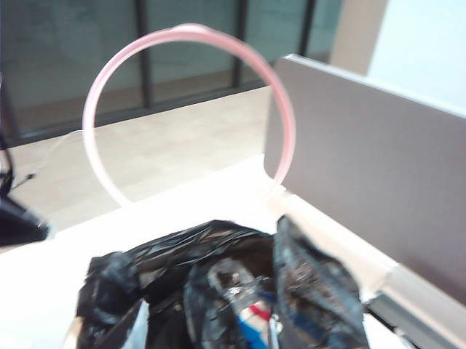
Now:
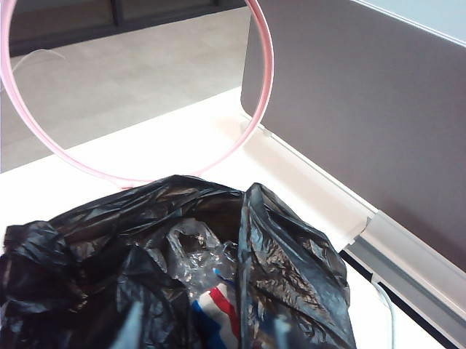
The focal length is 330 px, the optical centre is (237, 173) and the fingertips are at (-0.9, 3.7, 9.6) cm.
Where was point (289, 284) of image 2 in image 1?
[314, 288]
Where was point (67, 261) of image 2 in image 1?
[136, 284]
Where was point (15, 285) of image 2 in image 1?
[99, 300]
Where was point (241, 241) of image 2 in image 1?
[275, 256]
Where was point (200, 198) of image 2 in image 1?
[236, 238]
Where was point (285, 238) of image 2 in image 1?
[308, 257]
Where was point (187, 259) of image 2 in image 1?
[225, 292]
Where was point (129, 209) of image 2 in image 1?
[180, 247]
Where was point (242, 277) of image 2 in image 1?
[278, 280]
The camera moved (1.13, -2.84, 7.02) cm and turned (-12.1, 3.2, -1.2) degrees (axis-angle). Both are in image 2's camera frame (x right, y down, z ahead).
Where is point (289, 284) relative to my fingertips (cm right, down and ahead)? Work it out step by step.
In image 1: (314, 288)
Lens distortion: small
Without the rotation = (314, 288) rotated by (12.1, -3.2, 1.2) degrees = (290, 215)
Parallax in y = 215 − 284 = -69 px
Pixels from centre = 215 − 173 = 42 px
Depth = (focal length × move down − pixels from centre × move ahead) / parallax = (330 × (-2.84) − 42 × 7.02) / (-69) = (-937.2 − 294.84) / (-69) = -1232.04 / (-69) = 17.9 cm
Right of the camera = (x − centre x) × depth / focal length = (289 − 237) × 17.9 / 330 = 2.8 cm
Down from the camera = (y − centre y) × depth / focal length = (284 − 173) × 17.9 / 330 = 6.0 cm
Offset = (right, down, depth) − fingertips = (2.8, 6.0, 17.9) − (-0.9, 3.7, 9.6) = (3.7, 2.3, 8.3) cm
Between the fingers? no
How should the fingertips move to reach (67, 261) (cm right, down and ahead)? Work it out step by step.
In image 1: (136, 284)
Lens distortion: small
Without the rotation = (136, 284) rotated by (12.1, -3.2, 1.2) degrees = (119, 210)
Parallax in x = 119 − 67 = 52 px
Pixels from centre = 119 − 237 = -118 px
Depth = (focal length × move right − pixels from centre × move ahead) / parallax = (330 × 1.13 − (-118) × 7.02) / 52 = (372.9 − (-828.36)) / 52 = 1201.26 / 52 = 23.1 cm
Right of the camera = (x − centre x) × depth / focal length = (67 − 237) × 23.1 / 330 = -11.9 cm
Down from the camera = (y − centre y) × depth / focal length = (261 − 173) × 23.1 / 330 = 6.2 cm
Offset = (right, down, depth) − fingertips = (-11.9, 6.2, 23.1) − (-0.9, 3.7, 9.6) = (-11.0, 2.5, 13.5) cm
Between the fingers? no
